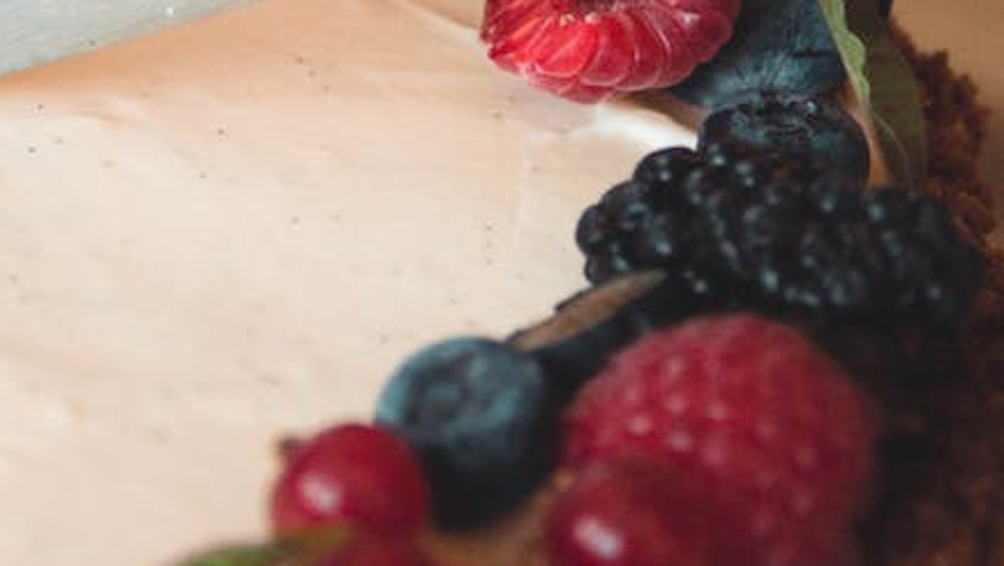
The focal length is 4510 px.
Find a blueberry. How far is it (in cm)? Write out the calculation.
Position in the image: (474, 423)
Endpoints: (444, 338), (506, 511)
Size in pixels = sqrt((506 - 444)^2 + (511 - 338)^2) = 184 px
Physical size: about 1.4 cm
Distance = focal length * physical size / size in pixels = 4510 * 1.4 / 184 = 34.3 cm
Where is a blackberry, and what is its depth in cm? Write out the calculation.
Position in the image: (783, 236)
Endpoints: (580, 216), (979, 273)
Size in pixels = sqrt((979 - 580)^2 + (273 - 216)^2) = 403 px
Physical size: about 3.1 cm
Distance = focal length * physical size / size in pixels = 4510 * 3.1 / 403 = 34.7 cm
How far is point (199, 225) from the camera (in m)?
0.365
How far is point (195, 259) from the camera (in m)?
0.362
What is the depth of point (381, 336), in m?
0.355
